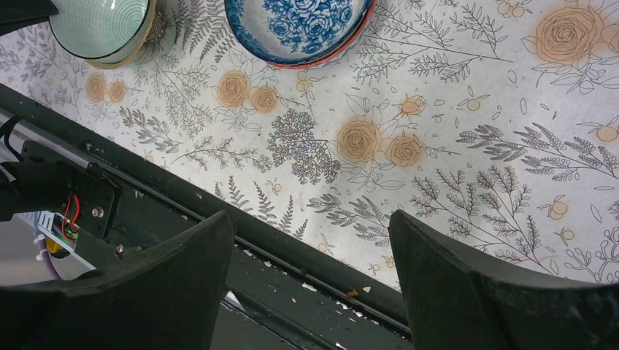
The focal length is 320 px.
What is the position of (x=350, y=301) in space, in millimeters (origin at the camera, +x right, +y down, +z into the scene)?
(35, 116, 298)

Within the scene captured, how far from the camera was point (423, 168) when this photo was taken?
0.265 metres

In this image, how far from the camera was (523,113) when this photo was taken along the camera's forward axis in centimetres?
23.9

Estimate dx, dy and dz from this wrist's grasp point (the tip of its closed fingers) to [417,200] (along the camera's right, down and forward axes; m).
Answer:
(0.090, 0.001, 0.117)

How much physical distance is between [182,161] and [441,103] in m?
0.275

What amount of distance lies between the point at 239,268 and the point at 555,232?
0.279m

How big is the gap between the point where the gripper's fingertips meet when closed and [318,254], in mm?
167

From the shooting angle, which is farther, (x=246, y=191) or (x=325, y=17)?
(x=246, y=191)

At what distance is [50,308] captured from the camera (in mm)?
47

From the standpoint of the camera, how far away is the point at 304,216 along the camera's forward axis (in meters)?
0.304

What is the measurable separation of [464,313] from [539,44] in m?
0.247

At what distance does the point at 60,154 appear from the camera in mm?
429

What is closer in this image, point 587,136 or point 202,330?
point 202,330

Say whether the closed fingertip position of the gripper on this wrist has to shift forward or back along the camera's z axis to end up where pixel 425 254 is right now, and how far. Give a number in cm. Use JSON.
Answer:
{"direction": "back", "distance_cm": 4.7}

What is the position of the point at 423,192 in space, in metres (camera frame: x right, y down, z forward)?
(0.093, 0.011, 0.265)

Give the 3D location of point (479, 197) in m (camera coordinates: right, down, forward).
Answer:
(0.133, 0.015, 0.250)

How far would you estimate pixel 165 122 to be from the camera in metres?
0.366

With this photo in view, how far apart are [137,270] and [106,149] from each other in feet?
1.365

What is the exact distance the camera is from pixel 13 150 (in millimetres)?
428

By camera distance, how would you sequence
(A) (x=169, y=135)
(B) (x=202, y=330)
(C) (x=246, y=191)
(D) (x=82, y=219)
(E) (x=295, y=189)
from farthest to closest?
(D) (x=82, y=219)
(A) (x=169, y=135)
(C) (x=246, y=191)
(E) (x=295, y=189)
(B) (x=202, y=330)

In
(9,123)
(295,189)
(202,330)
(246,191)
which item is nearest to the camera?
(202,330)

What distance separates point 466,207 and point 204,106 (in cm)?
28.0

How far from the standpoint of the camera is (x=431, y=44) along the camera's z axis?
262mm

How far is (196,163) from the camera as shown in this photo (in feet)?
1.149

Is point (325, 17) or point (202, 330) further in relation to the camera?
point (325, 17)

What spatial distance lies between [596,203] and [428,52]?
0.167 m

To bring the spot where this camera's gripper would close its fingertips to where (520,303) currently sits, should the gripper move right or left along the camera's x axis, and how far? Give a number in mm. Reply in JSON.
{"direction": "right", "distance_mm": 38}
